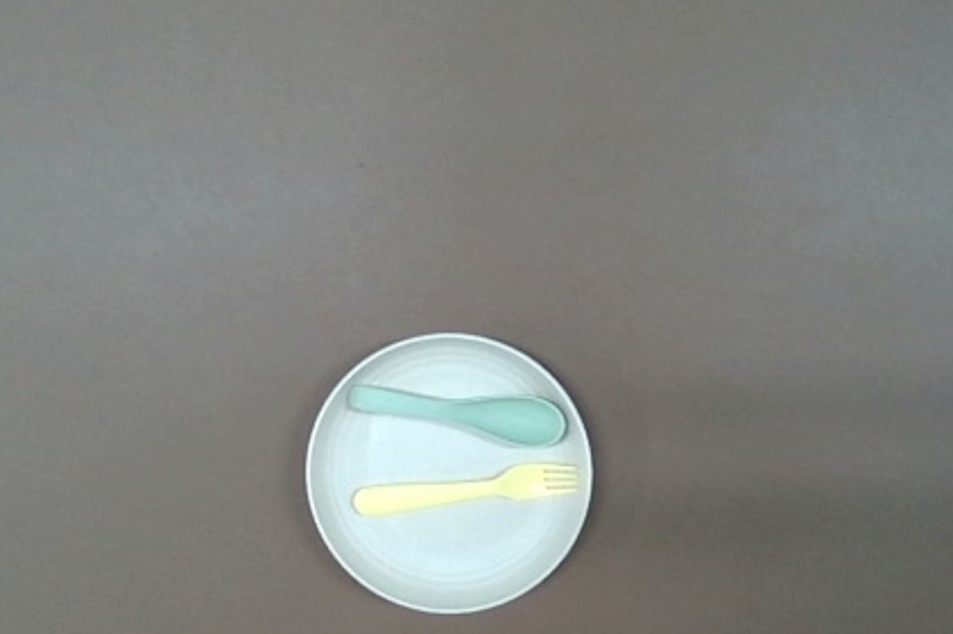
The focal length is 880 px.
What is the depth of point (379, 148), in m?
0.602
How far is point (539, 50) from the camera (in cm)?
59.2
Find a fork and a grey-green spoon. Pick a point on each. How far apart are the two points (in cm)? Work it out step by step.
Fork: at (530, 478), depth ≈ 62.3 cm
Grey-green spoon: at (514, 420), depth ≈ 61.4 cm
Difference in the image plane ≈ 4.4 cm
Depth difference = 62.3 − 61.4 = 0.9 cm
Total distance = √(difference in the image plane² + depth difference²) = √(4.4² + 0.9²) = 4.5 cm
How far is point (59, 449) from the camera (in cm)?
63.3
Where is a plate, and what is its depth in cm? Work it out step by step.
Position in the image: (460, 558)
Opposite edges: (306, 473), (591, 473)
Apparent size = 591 − 306 = 285 px
Physical size ≈ 20.2 cm
Distance from the camera = focal length × physical size / apparent size = 880 × 20.2 / 285 = 62.4 cm
